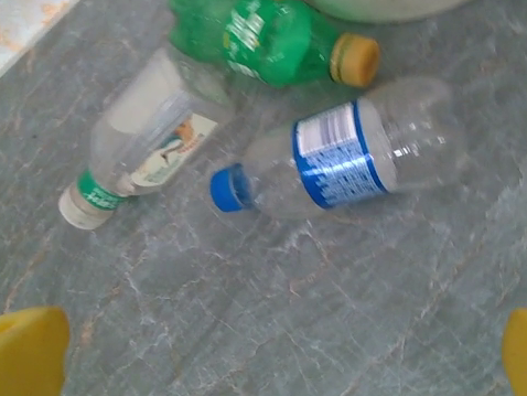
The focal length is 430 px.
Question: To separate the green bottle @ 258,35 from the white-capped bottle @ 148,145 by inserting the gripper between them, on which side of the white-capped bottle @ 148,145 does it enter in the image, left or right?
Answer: Right.

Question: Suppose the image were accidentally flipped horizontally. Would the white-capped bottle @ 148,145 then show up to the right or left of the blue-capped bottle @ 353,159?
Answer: Right.

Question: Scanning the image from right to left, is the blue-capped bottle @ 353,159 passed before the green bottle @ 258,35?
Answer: Yes.

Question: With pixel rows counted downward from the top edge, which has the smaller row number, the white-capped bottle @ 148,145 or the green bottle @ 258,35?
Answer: The green bottle.

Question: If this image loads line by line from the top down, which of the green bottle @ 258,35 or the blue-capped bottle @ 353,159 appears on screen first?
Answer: The green bottle.

